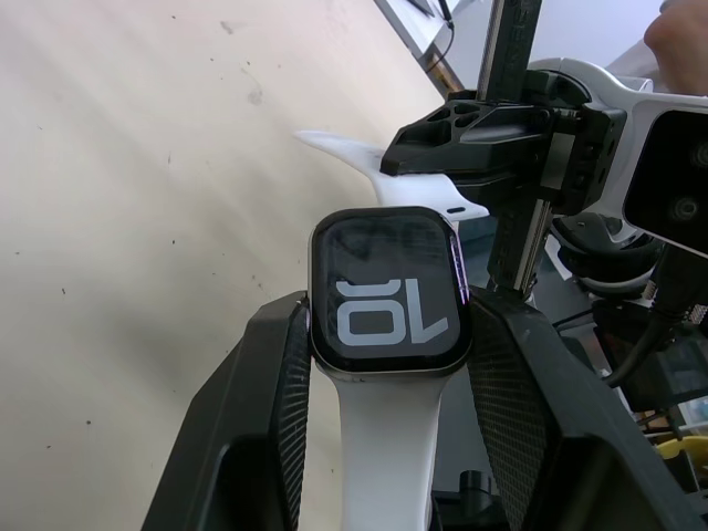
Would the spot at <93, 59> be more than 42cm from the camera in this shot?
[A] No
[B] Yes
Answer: A
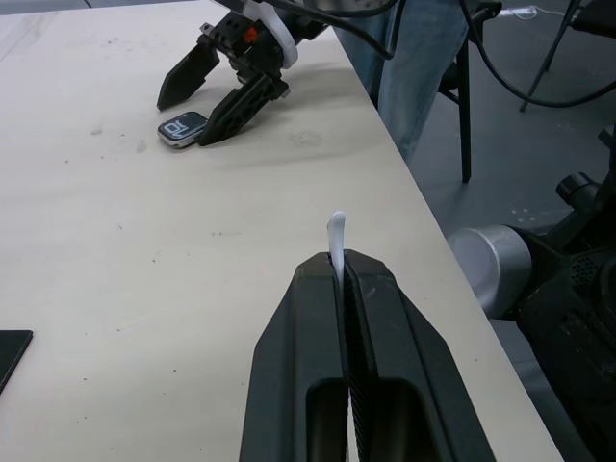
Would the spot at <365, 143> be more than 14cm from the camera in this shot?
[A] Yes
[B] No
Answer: A
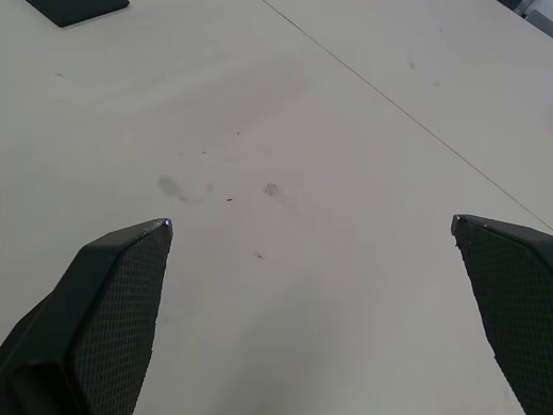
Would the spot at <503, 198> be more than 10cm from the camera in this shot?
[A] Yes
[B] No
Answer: A
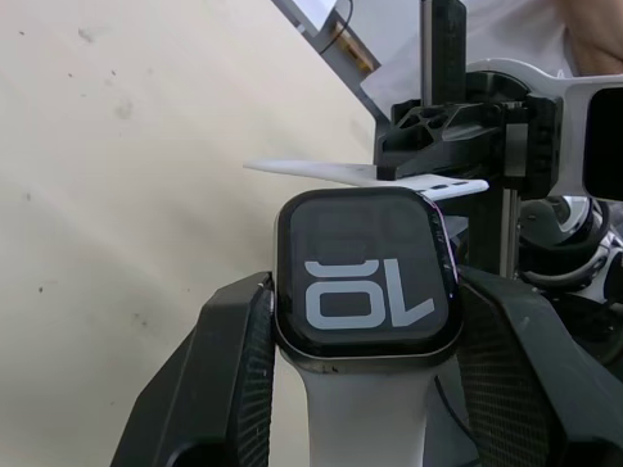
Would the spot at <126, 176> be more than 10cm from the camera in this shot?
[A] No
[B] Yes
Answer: B
